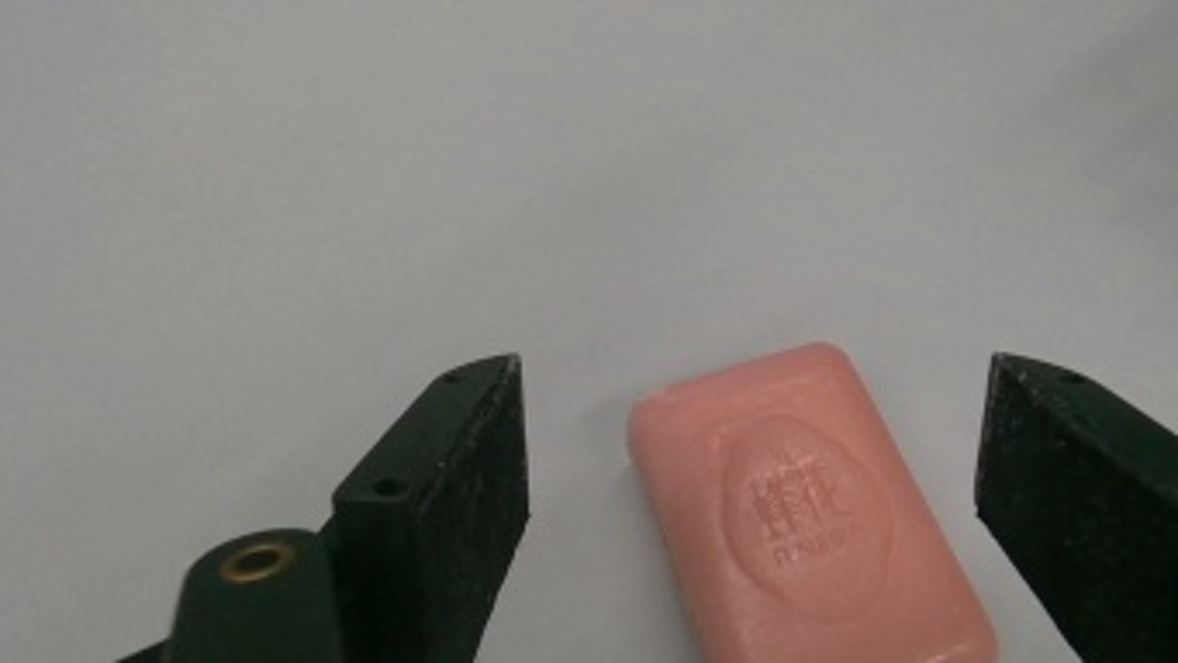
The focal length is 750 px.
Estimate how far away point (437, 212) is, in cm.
22.2
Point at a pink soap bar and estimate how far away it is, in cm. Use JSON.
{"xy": [837, 616], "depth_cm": 13.8}
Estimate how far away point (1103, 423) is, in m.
0.08
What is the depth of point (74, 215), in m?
0.22
